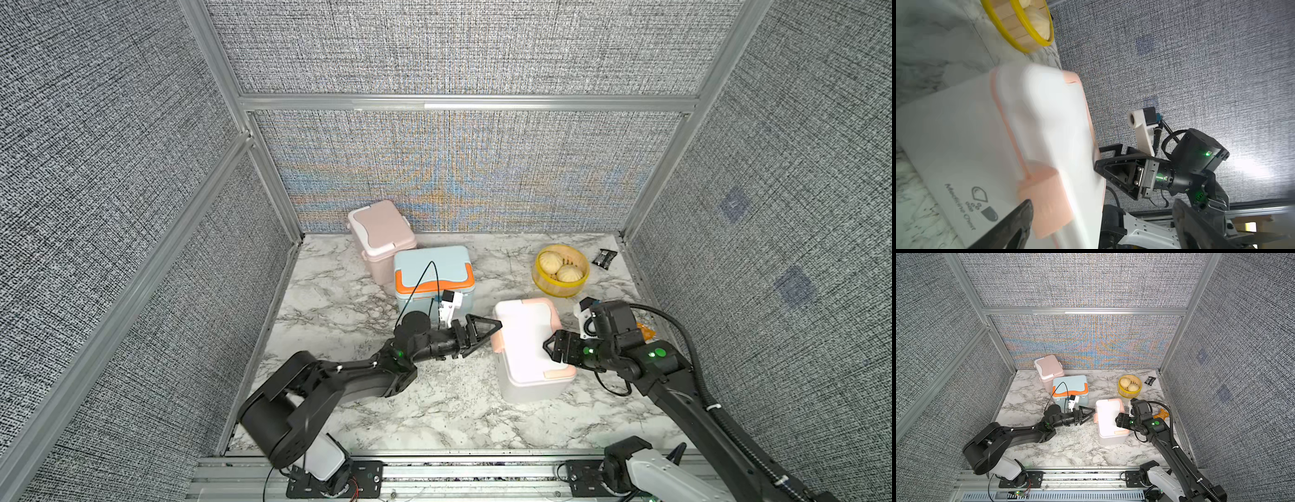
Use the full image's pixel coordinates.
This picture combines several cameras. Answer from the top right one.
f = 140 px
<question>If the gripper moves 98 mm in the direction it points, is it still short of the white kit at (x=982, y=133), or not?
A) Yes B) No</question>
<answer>B</answer>
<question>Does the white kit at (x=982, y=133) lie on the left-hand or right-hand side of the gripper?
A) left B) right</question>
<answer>A</answer>
